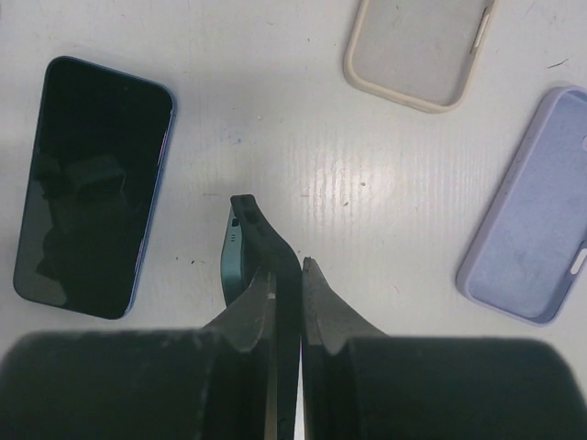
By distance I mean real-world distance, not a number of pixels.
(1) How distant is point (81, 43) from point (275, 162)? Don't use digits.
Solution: Thirteen centimetres.
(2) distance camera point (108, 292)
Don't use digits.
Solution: Twenty-two centimetres.
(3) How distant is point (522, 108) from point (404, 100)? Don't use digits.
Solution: Eight centimetres.
